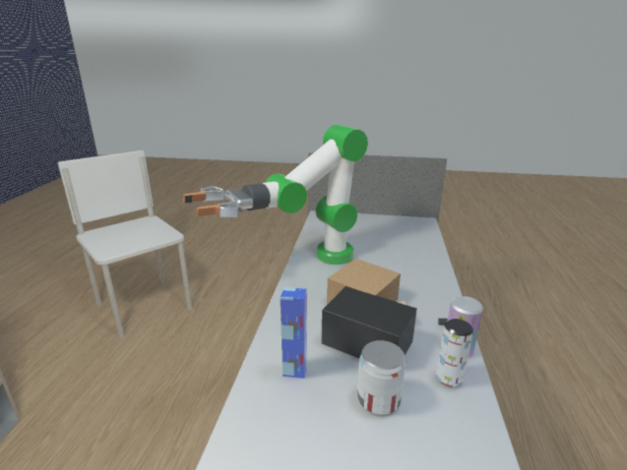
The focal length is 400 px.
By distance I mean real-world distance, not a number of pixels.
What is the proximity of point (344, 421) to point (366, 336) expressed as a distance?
17.8 cm

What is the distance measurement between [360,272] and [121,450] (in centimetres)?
118.1

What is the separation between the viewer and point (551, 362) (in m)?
1.940

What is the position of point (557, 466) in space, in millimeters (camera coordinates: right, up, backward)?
(881, -836, -1450)

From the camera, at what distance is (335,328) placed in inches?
34.74

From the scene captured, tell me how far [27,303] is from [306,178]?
2.148 meters

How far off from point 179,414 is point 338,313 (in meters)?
1.136

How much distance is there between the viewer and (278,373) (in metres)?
0.837

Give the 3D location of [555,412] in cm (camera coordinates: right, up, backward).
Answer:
(100.5, -73.8, -166.9)

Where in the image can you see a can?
(454, 352)

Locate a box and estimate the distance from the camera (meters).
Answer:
[365,322], 0.842 meters

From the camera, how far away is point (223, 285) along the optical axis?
256.0cm

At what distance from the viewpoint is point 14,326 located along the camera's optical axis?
7.105 feet

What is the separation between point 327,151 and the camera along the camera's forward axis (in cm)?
113.9

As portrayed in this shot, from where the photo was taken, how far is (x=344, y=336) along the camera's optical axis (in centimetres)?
87.6

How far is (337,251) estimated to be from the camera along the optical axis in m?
1.272

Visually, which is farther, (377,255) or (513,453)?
(377,255)

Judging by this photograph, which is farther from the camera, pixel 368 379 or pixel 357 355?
pixel 357 355

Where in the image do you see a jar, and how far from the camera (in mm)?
(381,377), 702 mm

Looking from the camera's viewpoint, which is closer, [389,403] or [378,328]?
[389,403]
